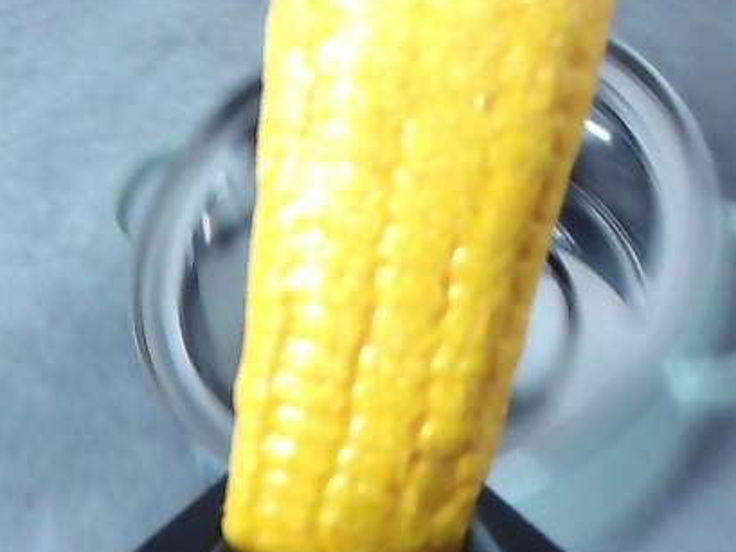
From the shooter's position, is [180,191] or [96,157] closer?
[180,191]

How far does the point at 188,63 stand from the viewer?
2.102 feet

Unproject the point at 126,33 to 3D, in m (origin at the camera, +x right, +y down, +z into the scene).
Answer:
(-0.199, -0.200, 0.684)

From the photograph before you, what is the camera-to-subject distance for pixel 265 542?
9.4 cm

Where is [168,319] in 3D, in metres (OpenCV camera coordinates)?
(-0.089, 0.019, 0.359)

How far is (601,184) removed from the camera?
0.363 metres

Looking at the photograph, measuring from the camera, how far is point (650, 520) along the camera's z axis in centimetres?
36.9

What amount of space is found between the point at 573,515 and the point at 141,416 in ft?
0.899

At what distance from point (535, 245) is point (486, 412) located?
0.066 ft

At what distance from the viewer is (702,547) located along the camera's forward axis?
0.357m

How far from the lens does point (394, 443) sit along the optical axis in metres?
0.091

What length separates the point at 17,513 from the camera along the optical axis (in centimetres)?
46.5

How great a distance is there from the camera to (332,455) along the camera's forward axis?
0.300 feet

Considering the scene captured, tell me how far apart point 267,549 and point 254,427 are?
0.015m

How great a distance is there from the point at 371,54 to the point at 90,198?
1.788 ft

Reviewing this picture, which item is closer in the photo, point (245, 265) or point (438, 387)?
point (438, 387)

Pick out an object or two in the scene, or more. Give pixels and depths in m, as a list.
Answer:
- open pot (632, 355): 0.272 m

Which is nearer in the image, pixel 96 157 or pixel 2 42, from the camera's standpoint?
pixel 96 157
